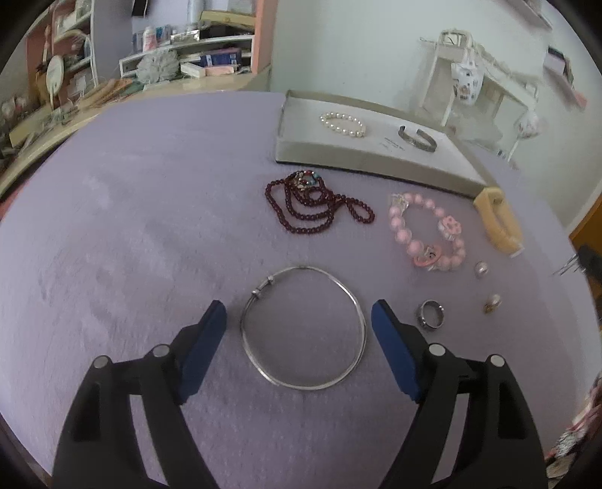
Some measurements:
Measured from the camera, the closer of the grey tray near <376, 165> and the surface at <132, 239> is the surface at <132, 239>.
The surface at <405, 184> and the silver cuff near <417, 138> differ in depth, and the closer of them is the surface at <405, 184>.
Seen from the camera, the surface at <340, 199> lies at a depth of 0.183m.
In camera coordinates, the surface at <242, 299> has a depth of 0.125m.
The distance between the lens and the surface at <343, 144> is 0.247m.
